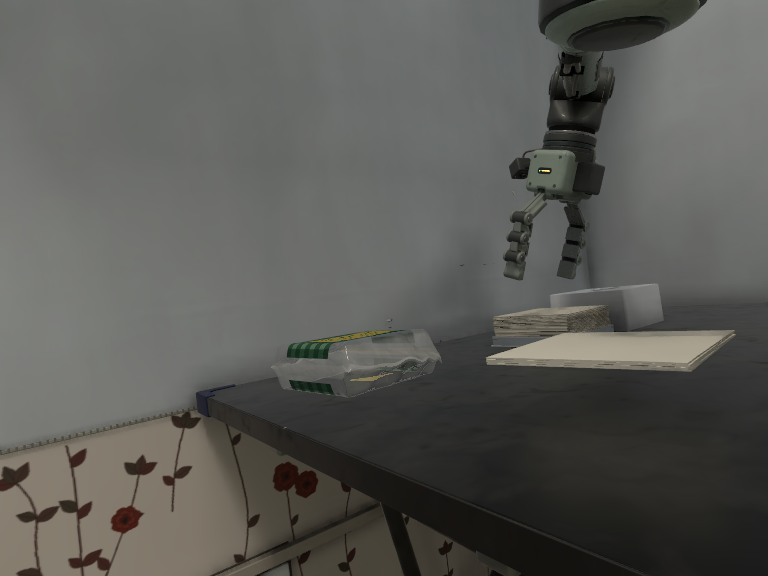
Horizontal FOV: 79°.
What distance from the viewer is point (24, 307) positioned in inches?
17.89

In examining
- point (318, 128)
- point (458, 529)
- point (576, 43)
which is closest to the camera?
point (458, 529)

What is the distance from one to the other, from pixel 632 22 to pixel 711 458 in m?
0.221

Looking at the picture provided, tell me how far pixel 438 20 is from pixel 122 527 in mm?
895

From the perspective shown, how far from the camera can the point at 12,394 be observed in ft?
1.457

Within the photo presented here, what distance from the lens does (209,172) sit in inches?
22.48

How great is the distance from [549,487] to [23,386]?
0.491 meters

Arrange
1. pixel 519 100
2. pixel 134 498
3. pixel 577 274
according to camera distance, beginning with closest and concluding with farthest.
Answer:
pixel 134 498, pixel 519 100, pixel 577 274

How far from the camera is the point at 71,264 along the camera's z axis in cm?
48.0

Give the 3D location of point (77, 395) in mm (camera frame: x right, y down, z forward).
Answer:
(-315, 110, 474)

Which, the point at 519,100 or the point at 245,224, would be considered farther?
the point at 519,100

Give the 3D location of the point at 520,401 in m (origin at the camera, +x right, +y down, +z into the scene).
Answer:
(0.100, 0.083, 0.340)

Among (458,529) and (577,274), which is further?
(577,274)

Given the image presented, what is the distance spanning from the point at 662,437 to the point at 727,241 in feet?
2.609

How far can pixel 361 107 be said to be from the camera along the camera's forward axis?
717 millimetres

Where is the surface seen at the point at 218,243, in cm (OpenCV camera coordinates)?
(-20.4, -5.5, 57.1)

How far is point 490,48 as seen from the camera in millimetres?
916

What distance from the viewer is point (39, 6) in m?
0.481

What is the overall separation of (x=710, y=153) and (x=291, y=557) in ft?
3.186

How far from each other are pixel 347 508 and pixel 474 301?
0.402 meters

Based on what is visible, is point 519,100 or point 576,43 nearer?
point 576,43

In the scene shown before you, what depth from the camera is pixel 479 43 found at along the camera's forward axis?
0.897 m

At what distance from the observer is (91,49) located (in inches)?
19.91
